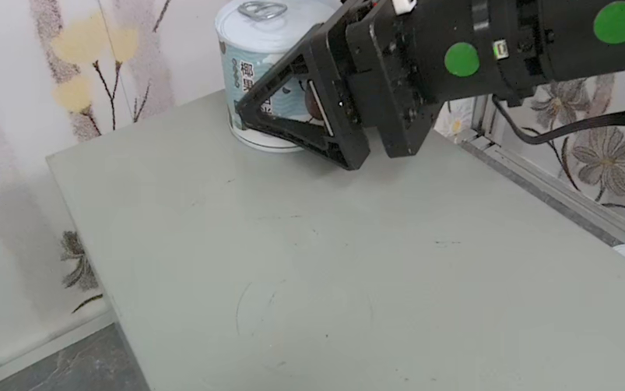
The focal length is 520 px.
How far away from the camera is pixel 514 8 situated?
0.221 meters

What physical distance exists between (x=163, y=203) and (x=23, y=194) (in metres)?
0.367

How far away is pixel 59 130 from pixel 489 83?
47.3 cm

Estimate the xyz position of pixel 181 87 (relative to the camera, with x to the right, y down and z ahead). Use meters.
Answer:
(-0.158, -0.118, 0.618)

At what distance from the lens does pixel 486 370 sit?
20.9 cm

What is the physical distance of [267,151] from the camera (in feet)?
1.030

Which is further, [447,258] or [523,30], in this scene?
[447,258]

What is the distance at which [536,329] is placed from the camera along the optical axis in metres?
0.222

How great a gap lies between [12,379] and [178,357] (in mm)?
507

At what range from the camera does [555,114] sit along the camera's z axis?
2.876ft

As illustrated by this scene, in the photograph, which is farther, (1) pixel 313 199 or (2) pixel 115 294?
(1) pixel 313 199

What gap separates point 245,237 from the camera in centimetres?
26.3

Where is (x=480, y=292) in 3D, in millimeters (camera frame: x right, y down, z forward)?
(73, 41, 237)

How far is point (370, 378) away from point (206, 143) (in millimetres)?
175

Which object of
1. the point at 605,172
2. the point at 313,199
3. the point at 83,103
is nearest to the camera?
the point at 313,199

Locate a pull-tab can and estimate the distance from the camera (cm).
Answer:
(264, 29), 29.1 cm

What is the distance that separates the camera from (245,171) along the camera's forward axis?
301 mm

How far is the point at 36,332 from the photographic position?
2.116ft
